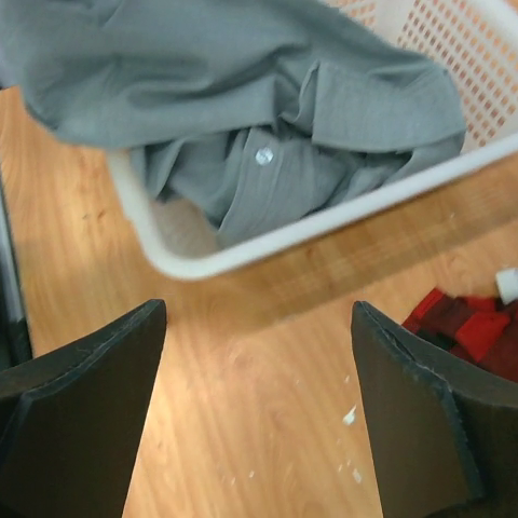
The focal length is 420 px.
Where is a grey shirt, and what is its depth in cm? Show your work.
Pixel: (268, 112)
Edges: (42, 123), (464, 123)
Size in pixels = 464 - 42 = 422 px
True size ~ 30.3 cm
Distance from the camera = focal length * true size / size in pixels = 420 * 30.3 / 422 = 30.2 cm
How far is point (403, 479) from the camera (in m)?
0.09
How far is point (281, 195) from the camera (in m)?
0.30
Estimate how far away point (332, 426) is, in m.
0.33
